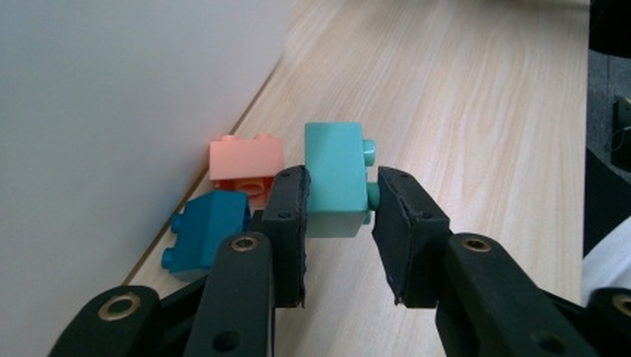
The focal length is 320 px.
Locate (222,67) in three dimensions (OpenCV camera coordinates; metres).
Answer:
(-0.040, -0.048, 0.139)

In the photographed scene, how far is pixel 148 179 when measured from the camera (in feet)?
0.40

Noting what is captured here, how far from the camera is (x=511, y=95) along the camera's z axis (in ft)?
0.72

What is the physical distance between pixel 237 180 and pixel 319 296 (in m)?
0.06

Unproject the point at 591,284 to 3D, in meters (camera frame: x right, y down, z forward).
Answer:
(0.194, 0.075, 0.225)

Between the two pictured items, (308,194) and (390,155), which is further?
(390,155)

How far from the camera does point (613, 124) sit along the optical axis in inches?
42.16

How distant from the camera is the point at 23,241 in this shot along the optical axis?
0.270 ft

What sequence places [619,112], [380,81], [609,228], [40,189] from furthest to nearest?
[619,112] → [609,228] → [380,81] → [40,189]

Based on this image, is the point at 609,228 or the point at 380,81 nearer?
the point at 380,81

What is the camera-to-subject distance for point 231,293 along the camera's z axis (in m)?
0.06

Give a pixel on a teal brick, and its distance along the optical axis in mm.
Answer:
(338,179), 105 mm

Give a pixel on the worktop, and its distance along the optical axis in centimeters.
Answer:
(478, 112), 21.1 centimeters

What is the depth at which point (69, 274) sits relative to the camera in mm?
103

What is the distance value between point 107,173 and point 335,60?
0.535ft

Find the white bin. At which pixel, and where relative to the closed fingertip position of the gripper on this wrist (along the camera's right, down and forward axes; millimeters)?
(112, 112), offset (-68, -27, -22)

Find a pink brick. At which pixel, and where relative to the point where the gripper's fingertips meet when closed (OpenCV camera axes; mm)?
(247,158), offset (-39, -16, 30)

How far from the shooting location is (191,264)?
12.1 centimetres

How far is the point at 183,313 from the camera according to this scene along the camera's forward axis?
2.61 inches

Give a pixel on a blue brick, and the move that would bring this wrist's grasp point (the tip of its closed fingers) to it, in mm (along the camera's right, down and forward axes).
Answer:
[209,229], offset (-51, 12, 11)

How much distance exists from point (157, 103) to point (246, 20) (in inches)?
2.38

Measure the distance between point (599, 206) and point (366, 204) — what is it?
265mm
